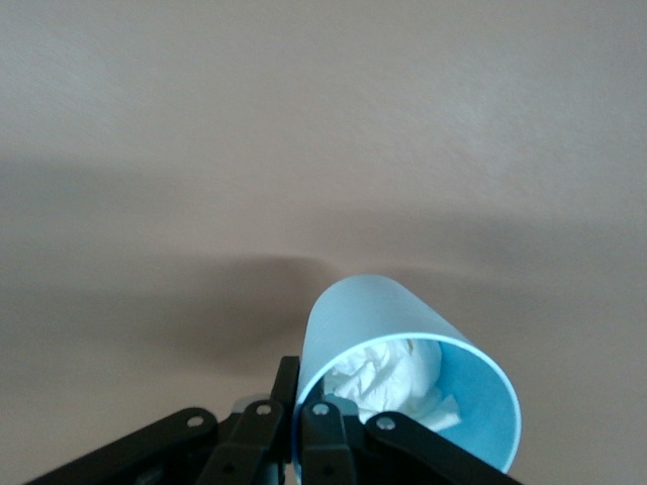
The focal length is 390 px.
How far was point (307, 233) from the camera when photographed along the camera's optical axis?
0.245 metres

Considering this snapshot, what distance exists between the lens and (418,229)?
0.830 ft

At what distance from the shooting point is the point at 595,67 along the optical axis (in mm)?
243

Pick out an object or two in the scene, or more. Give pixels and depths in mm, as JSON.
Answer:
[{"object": "small light-blue plastic tumbler", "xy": [399, 370], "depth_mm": 186}]

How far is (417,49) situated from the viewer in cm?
22.8

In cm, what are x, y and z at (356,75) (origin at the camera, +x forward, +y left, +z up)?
(22.7, -1.7, 10.0)

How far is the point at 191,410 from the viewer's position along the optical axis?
0.113 m

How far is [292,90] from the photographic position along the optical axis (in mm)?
224

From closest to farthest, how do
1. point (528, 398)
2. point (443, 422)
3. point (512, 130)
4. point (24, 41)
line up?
point (443, 422), point (24, 41), point (512, 130), point (528, 398)

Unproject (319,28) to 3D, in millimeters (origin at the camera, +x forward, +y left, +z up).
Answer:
(219, 4, 123)

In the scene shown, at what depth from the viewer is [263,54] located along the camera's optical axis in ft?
0.715

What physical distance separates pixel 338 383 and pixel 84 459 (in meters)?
0.108

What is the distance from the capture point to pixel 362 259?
0.830 ft

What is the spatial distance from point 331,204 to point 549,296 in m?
0.171

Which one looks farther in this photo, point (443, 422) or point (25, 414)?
point (25, 414)

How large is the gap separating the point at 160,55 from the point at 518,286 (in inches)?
10.51

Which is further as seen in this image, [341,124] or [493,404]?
[341,124]

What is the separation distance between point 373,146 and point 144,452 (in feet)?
0.639
